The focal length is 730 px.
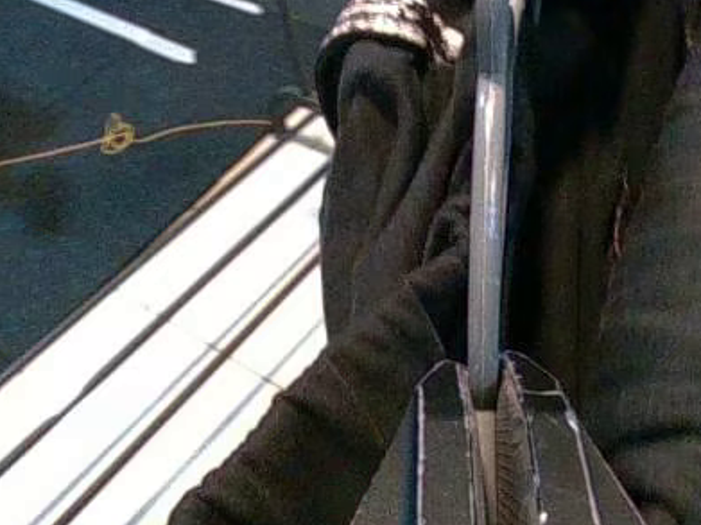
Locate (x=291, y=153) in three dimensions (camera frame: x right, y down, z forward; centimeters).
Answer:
(-9.6, -18.4, 125.1)

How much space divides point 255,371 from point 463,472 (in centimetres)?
95.5

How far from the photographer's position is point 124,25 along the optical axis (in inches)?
59.24

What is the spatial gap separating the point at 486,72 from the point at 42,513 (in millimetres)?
959

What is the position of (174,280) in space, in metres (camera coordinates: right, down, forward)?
(-0.255, 0.027, 1.104)

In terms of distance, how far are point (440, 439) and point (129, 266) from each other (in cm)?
109.4

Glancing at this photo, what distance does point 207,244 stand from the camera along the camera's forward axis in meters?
1.142

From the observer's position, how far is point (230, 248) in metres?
1.132

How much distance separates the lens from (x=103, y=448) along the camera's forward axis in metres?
0.959

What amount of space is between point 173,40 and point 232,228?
1.674ft

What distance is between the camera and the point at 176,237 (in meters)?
1.155

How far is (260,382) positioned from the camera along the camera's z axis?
39.46 inches

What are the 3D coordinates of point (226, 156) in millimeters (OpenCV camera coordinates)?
(-202, -176, 1248)

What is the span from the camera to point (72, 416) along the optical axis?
0.988 metres

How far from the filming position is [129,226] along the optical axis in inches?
46.18

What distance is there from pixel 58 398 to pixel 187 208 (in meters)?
0.347

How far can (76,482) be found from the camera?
36.84 inches
